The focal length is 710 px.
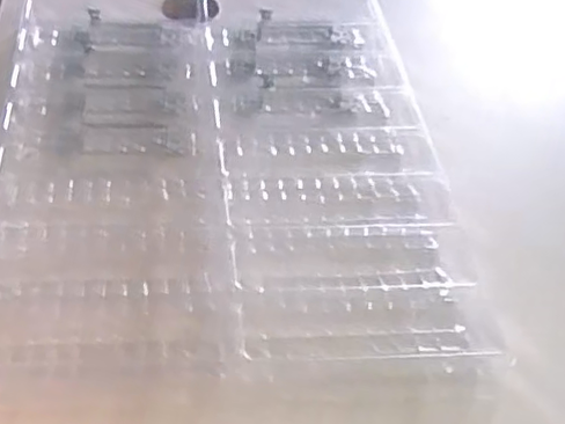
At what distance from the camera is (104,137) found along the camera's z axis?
1.891 feet

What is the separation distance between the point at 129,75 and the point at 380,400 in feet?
1.190

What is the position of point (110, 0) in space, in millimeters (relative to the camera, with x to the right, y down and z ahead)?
(-171, -208, 695)

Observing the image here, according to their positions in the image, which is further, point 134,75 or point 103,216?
point 134,75

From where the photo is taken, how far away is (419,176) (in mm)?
549

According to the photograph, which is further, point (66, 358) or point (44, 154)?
point (44, 154)

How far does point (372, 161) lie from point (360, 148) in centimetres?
2.1

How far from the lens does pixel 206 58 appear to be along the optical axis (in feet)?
2.179

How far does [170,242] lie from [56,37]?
0.281m

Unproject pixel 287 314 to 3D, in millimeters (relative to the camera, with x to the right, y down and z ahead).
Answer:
(2, 69, 479)

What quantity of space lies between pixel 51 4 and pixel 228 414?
0.475 meters

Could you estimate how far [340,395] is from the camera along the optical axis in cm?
44.4

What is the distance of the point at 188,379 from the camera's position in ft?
1.439

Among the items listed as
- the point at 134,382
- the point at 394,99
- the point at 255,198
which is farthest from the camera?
the point at 394,99

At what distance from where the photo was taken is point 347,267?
51.8cm

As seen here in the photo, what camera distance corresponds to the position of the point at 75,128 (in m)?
0.579

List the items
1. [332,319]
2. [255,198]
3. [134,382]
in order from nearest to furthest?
[134,382]
[332,319]
[255,198]

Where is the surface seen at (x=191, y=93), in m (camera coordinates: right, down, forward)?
(-0.082, -0.104, 0.626)

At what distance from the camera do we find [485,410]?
17.88 inches

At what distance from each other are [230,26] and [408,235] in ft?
0.935

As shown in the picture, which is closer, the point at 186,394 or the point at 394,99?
the point at 186,394

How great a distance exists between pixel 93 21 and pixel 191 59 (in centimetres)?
10.3

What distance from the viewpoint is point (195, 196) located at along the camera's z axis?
54.4 centimetres
